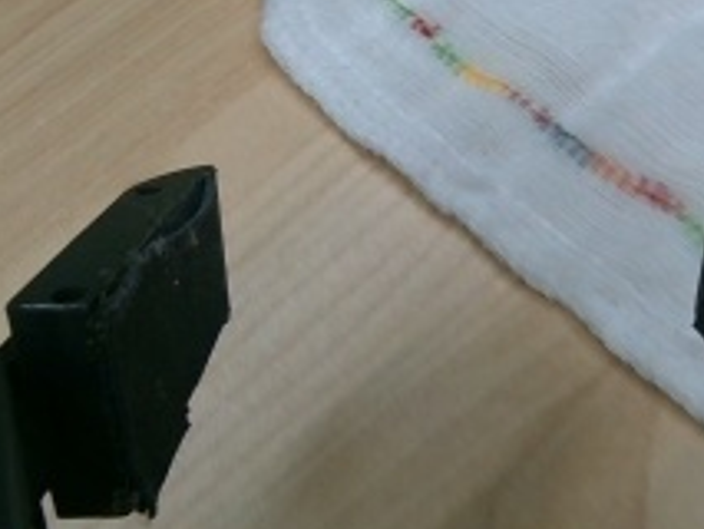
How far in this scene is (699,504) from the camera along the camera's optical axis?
11.5cm

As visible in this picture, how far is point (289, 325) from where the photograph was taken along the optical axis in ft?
0.450

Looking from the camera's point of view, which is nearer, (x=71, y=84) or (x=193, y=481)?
(x=193, y=481)

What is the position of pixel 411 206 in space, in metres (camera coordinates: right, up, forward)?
(0.012, 0.012, 0.145)

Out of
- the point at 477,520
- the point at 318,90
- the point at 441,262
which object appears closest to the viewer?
the point at 477,520

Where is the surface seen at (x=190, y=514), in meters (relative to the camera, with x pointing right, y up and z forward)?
(-0.027, -0.042, 0.125)

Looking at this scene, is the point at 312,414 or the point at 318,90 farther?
the point at 318,90

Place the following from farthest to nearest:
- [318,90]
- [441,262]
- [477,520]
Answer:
1. [318,90]
2. [441,262]
3. [477,520]

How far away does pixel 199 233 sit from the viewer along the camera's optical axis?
0.098 meters

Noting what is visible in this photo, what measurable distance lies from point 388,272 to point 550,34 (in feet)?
0.229

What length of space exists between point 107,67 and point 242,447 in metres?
0.095

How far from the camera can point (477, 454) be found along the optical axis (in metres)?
0.123

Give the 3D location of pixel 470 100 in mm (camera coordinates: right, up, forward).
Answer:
(26, 36, 154)

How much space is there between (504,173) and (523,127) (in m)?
0.013

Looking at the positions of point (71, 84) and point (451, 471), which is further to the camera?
point (71, 84)

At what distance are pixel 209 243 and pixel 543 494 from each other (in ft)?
0.225

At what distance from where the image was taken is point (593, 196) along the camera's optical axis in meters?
0.141

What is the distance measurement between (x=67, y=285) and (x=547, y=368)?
8.4cm

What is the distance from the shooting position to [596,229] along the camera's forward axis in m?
0.138

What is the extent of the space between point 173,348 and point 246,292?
0.166 ft

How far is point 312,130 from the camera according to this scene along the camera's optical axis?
0.510 feet

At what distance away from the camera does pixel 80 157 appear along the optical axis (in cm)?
15.9

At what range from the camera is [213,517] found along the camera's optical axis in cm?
12.4
